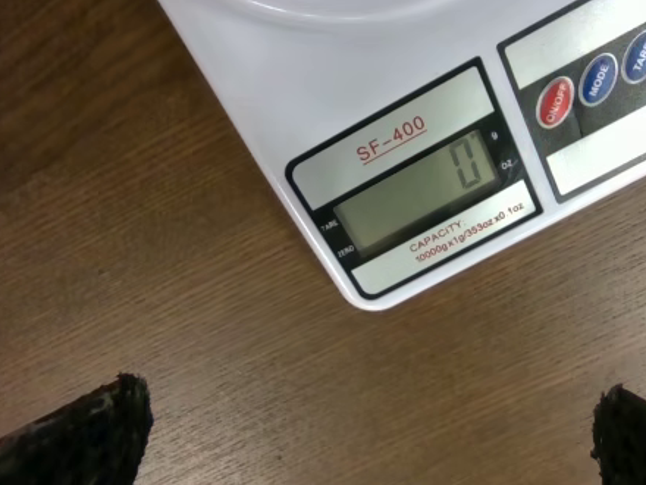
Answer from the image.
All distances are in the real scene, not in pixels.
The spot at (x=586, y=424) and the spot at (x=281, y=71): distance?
Roughly 186 mm.
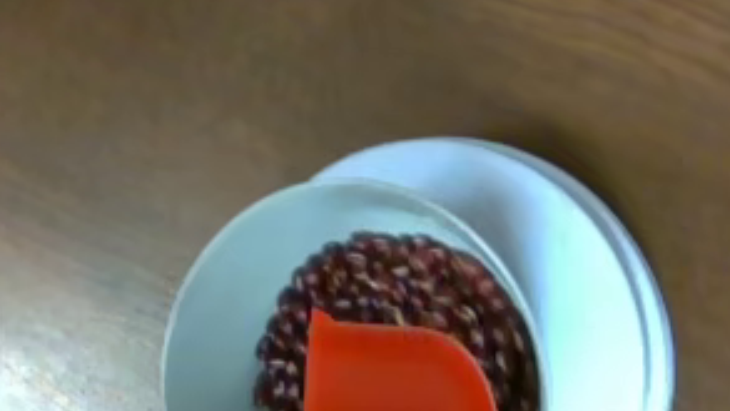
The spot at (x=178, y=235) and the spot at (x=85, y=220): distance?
Roughly 56 mm.
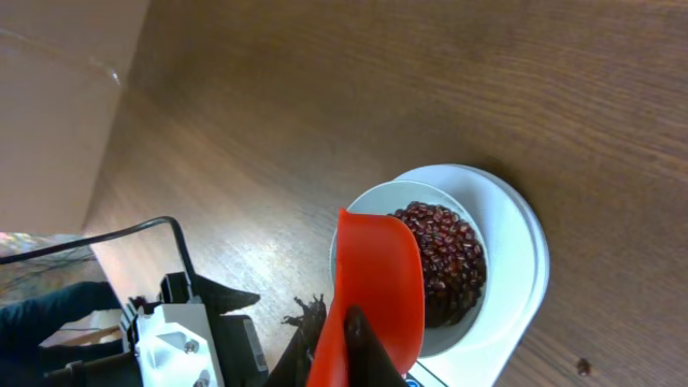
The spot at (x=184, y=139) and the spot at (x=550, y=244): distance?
Roughly 568 mm.
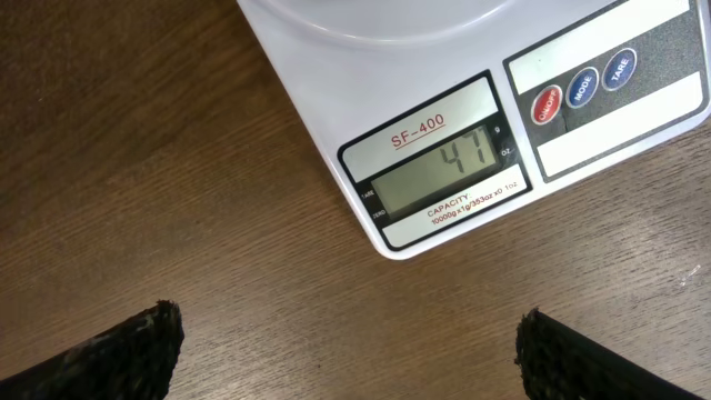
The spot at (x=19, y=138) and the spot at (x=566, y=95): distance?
Roughly 255 mm.
